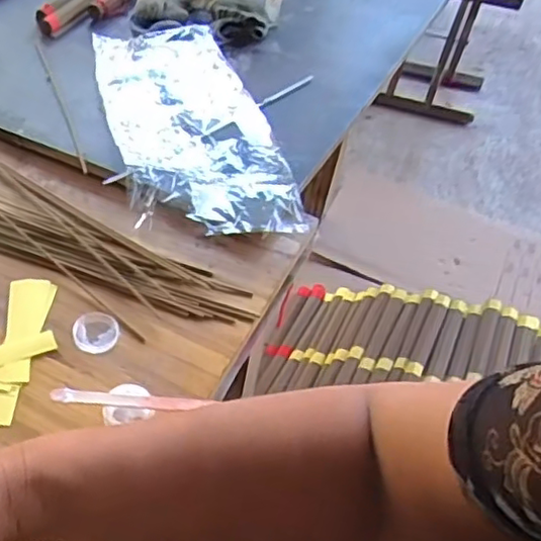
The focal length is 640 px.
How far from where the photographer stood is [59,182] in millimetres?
638

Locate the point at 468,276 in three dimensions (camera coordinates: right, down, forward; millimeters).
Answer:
(350, 12, 1270)

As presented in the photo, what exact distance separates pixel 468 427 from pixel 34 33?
2.597 feet

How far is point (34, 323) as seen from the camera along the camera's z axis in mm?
506

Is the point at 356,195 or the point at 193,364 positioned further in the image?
the point at 356,195

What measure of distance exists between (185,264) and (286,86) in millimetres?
317

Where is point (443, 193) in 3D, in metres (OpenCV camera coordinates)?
(0.340, -0.157, 1.413)

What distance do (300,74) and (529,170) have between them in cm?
88.2

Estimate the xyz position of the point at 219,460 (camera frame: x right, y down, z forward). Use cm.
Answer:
(-2.5, 9.0, 30.1)

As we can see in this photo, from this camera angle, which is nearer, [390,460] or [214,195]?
[390,460]

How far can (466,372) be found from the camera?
911 mm

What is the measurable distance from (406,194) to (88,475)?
1.190 m

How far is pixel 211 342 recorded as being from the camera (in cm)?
52.6

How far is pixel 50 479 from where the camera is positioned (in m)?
0.271

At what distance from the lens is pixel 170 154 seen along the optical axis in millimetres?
642

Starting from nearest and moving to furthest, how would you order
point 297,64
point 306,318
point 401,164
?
point 297,64 < point 306,318 < point 401,164

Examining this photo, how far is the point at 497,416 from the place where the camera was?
280 mm

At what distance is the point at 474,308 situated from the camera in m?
0.973

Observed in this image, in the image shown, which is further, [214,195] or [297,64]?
[297,64]

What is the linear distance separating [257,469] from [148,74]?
1.843 feet

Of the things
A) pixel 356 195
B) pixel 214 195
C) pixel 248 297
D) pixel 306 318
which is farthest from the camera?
pixel 356 195

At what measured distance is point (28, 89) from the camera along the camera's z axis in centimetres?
72.7

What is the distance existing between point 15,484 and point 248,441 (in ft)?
0.361
